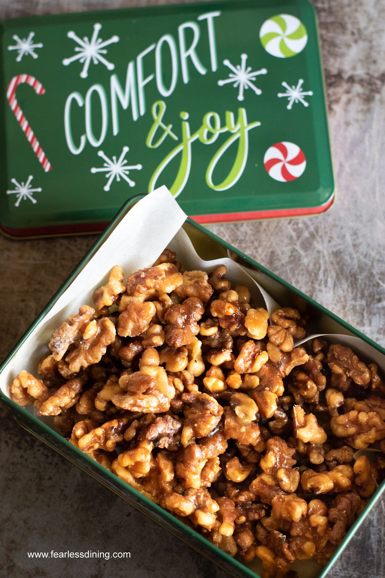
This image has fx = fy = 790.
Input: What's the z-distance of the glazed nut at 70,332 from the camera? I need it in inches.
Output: Approximately 15.2 inches.
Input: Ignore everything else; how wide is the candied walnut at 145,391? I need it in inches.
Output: Approximately 0.8 inches.
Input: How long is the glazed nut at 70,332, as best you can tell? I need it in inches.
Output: Approximately 1.2 inches.
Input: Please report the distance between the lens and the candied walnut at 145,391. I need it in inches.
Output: Approximately 14.6 inches.
